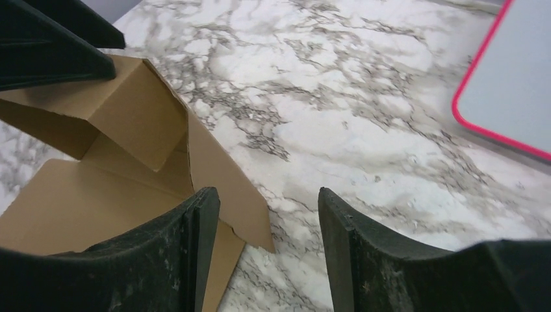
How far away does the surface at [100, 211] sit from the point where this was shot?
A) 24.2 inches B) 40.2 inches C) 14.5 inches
C) 14.5 inches
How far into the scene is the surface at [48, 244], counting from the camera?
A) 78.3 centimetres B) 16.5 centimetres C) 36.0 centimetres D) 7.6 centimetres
C) 36.0 centimetres
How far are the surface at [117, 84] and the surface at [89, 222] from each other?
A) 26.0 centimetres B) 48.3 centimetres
A) 26.0 centimetres
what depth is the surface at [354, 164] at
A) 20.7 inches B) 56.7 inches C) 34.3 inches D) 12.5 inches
D) 12.5 inches
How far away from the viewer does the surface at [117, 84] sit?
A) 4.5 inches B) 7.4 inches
B) 7.4 inches
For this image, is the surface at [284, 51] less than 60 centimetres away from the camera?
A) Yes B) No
A) Yes
